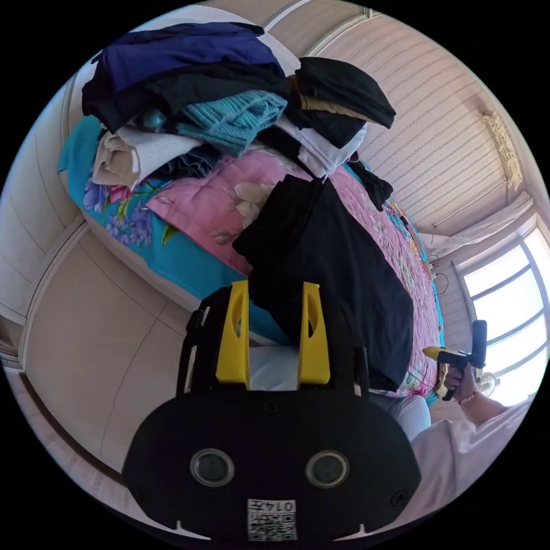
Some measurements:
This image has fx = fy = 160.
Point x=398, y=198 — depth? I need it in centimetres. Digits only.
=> 162.1
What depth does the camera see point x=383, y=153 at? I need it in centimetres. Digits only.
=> 131.3
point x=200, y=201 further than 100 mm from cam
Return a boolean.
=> true
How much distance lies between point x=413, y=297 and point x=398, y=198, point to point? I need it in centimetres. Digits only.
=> 183.2
